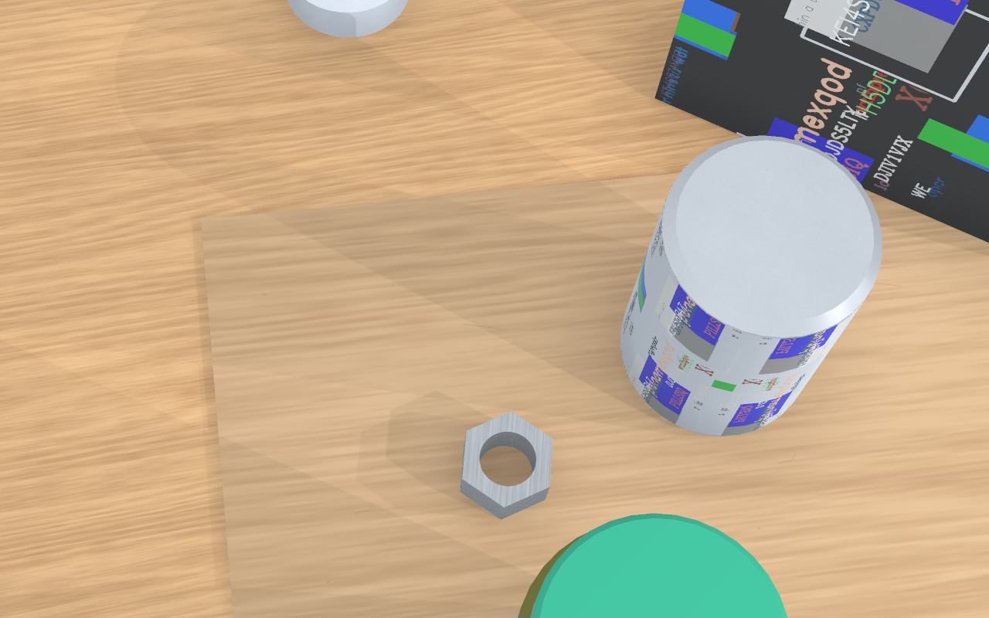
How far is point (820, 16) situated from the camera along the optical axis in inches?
23.33

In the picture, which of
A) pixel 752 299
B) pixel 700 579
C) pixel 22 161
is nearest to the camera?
pixel 700 579

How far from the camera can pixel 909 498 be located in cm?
62.8

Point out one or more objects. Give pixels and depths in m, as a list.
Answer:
- nut (518, 439): 0.615 m

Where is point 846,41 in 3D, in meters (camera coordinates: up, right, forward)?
(0.097, 0.127, 0.598)

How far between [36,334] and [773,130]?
0.302 meters

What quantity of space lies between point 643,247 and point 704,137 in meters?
0.059

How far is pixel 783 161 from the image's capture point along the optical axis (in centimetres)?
55.5

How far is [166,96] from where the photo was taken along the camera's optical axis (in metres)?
0.676

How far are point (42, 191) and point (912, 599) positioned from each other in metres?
0.371

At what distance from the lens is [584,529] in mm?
615

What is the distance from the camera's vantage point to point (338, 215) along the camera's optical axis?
2.159 feet

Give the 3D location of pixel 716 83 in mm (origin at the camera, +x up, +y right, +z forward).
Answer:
(90, 88, 658)

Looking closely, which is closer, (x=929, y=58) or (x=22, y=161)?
(x=929, y=58)

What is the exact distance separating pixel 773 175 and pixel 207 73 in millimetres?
253

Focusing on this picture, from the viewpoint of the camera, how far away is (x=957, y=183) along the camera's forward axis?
645 millimetres

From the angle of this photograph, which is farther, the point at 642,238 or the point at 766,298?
the point at 642,238

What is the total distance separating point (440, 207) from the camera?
2.173 ft
